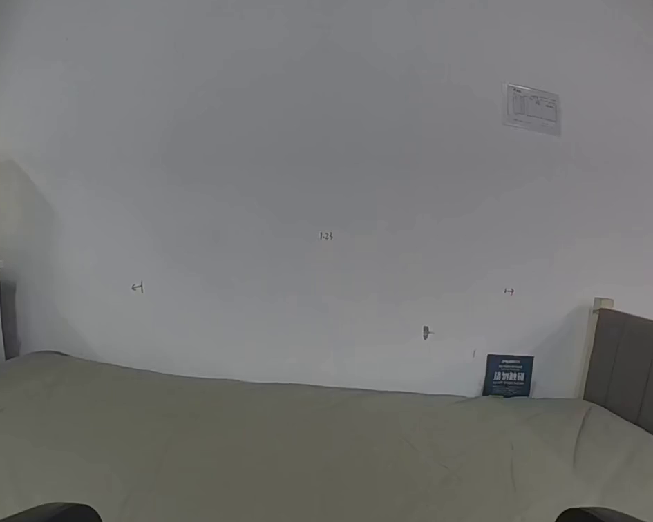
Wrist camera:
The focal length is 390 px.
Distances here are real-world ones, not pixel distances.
Please compute the straight-line distance between point 82,265 and point 519,24. Use a full sentence.
Answer: distance from point 82,265 to point 519,24 is roughly 181 cm
Does the camera see point 327,32 at a greater distance than point 33,389?
Answer: Yes.
Let me know the depth of point 82,265. Use a full sentence.
Answer: The camera is separated from point 82,265 by 126 cm.
Work out how far point 435,300 is from the camera's viewpoint. Use a full sentence.
Answer: The z-distance from the camera to point 435,300 is 120 cm.
Give me the depth of point 562,19. Use a full sentence.
Answer: Seen from the camera, point 562,19 lies at a depth of 117 cm.
Are the camera and point 233,195 separated by more than 60 cm?
Answer: Yes.
